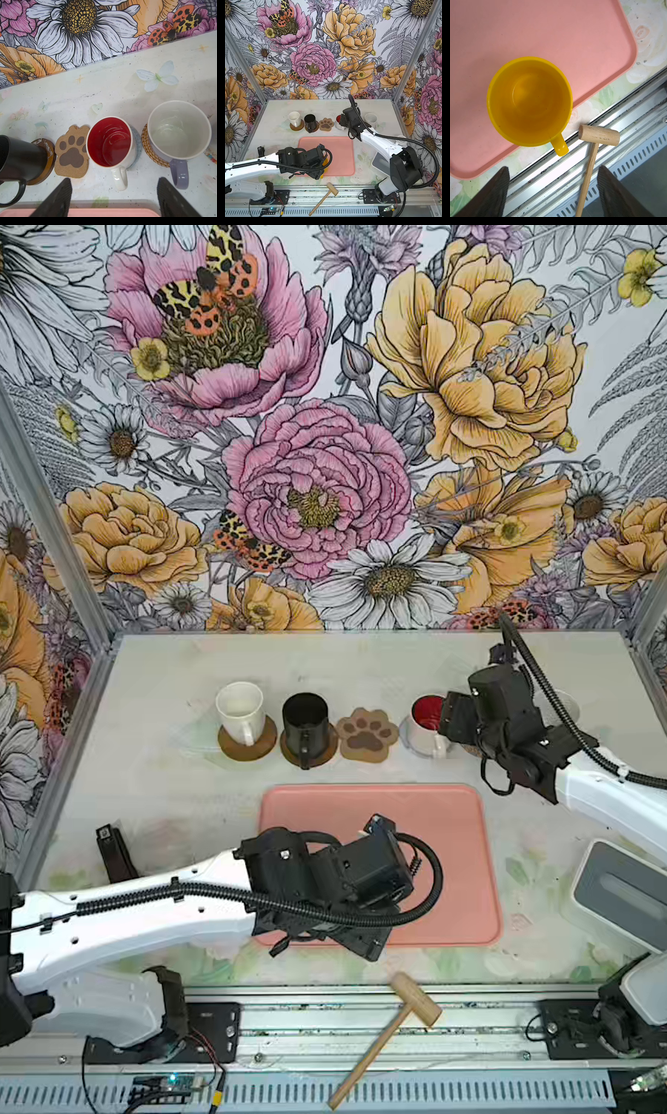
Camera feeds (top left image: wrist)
**Question:** Does the direction the gripper faces take it within 5 cm of the woven tan coaster @ (145, 148)?
**Answer:** No.

**Question:** Does the direction the gripper faces take it within 4 cm of the red-inside cup @ (109, 141)?
**Answer:** No.

**Question:** How much more must the gripper move forward for its fingers to be level with the red-inside cup @ (109, 141)? Tell me briefly.
**Answer:** The red-inside cup @ (109, 141): 16.5 cm.

**Question:** Would you say the lavender cup @ (179, 129) is less than 32 cm from the gripper's fingertips?
**Answer:** Yes.

**Question:** Tell me the along-axis distance from the gripper's tips to the woven tan coaster @ (145, 148). Tell me briefly.
**Answer:** 14.4 cm ahead.

